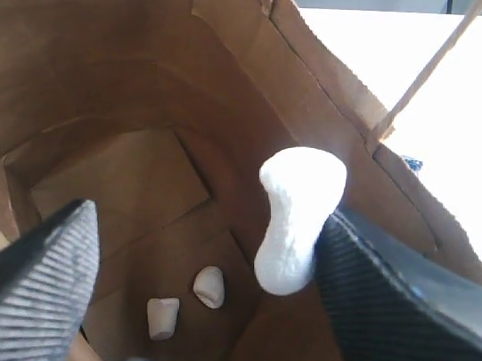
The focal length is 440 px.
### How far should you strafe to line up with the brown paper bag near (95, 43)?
That's 6.4 cm to the left.

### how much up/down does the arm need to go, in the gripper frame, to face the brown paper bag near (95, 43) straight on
2.9 cm up relative to the gripper axis.

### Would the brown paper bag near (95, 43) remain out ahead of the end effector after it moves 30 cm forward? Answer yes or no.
No

